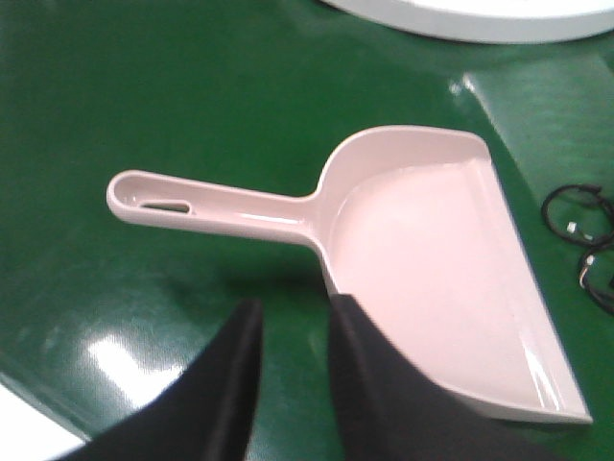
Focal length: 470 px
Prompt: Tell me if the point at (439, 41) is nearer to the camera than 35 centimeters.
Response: No.

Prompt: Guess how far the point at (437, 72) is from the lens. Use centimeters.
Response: About 49.1 centimeters.

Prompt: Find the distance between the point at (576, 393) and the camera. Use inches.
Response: About 11.7 inches.

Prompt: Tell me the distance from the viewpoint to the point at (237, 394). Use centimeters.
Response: About 8.0 centimeters.

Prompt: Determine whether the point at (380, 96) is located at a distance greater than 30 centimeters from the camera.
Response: Yes.

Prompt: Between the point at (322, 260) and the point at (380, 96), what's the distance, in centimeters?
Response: About 24.1 centimeters.

